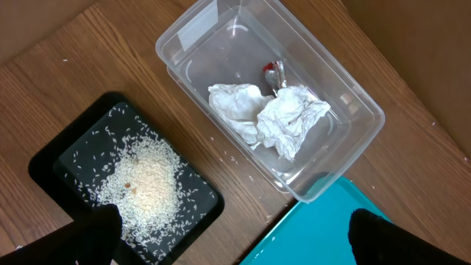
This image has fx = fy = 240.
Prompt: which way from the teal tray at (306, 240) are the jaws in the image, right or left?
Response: left

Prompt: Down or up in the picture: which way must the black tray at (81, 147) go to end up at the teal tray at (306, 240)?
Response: down

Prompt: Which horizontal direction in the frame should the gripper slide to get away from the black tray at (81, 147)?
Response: right

